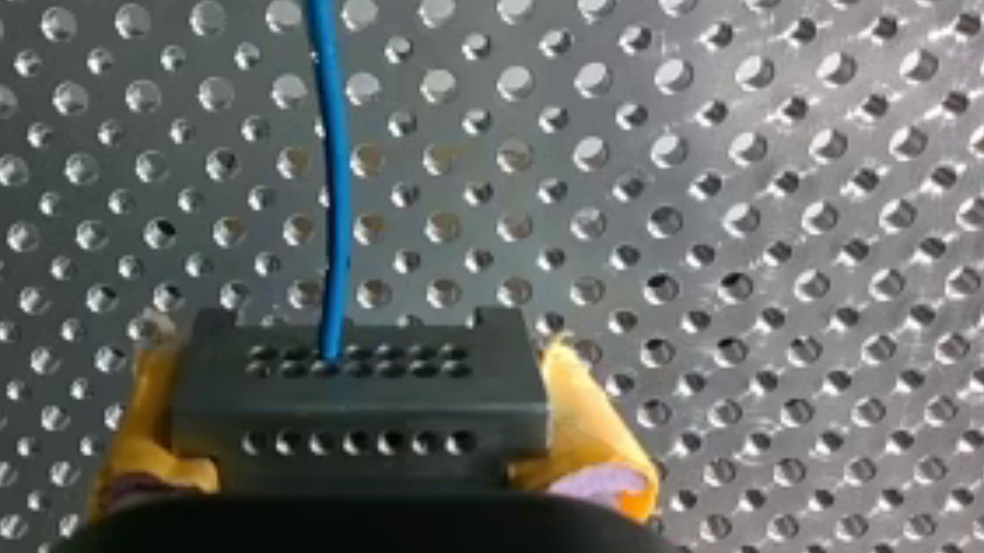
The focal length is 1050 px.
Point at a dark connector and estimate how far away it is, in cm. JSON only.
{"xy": [358, 383], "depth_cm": 12.7}
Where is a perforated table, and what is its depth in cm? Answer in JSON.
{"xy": [733, 141], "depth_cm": 27.8}
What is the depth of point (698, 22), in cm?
26.7
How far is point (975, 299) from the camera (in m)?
0.289
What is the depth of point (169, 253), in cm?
30.2
